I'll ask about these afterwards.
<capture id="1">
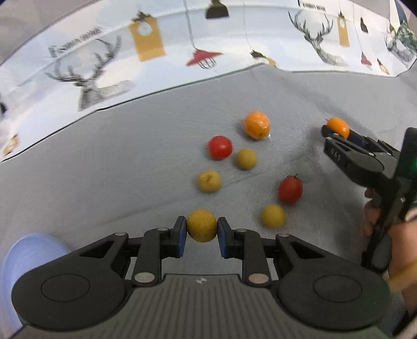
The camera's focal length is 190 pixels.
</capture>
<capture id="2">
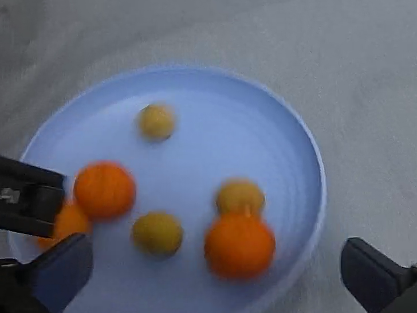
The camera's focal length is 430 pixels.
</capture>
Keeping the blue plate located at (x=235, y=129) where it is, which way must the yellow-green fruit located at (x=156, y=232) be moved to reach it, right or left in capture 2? right
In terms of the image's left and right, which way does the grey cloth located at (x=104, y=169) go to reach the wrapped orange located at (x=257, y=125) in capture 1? right
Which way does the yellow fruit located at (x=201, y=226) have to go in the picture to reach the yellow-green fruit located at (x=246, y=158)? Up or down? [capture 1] up
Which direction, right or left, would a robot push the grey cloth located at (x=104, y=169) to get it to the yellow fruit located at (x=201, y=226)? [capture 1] right
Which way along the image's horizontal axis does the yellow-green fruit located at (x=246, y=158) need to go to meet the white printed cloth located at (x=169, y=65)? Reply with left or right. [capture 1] left
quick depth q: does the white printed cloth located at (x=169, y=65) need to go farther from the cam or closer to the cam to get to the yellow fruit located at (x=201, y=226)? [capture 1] closer
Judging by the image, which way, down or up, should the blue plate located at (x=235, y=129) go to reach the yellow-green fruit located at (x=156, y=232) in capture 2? down
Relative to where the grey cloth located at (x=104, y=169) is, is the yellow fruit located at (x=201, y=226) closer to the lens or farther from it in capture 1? closer
